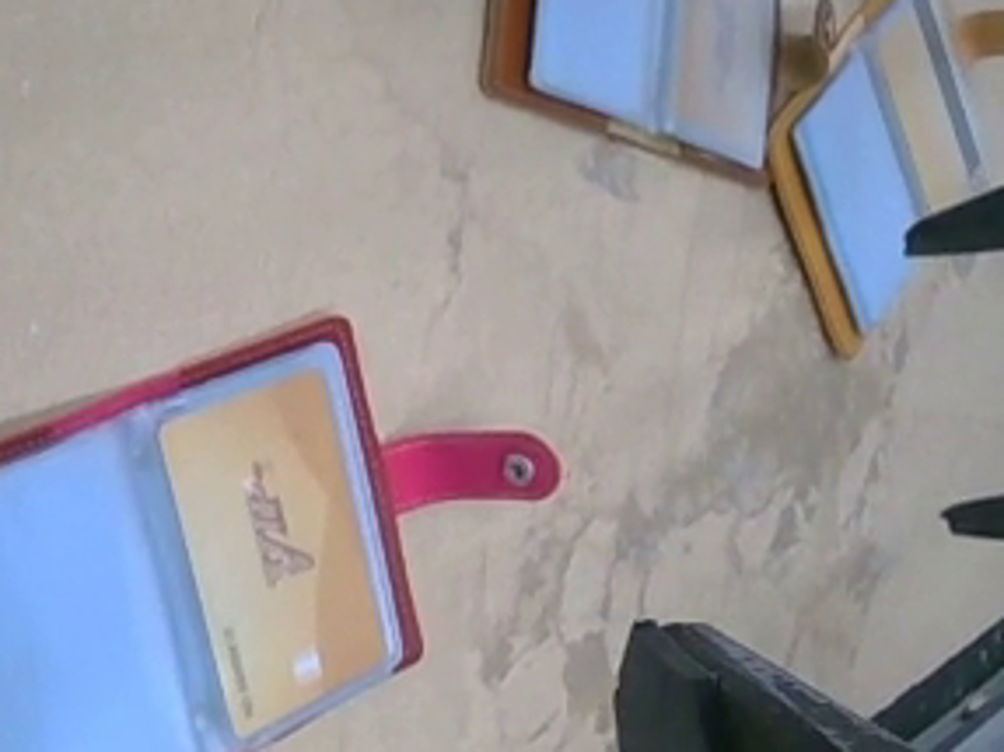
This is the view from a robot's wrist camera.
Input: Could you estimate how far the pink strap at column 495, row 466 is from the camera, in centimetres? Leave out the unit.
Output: 42.9
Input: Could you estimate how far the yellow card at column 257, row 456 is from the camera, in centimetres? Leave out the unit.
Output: 39.2
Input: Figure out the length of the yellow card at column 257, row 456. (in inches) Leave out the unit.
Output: 3.4
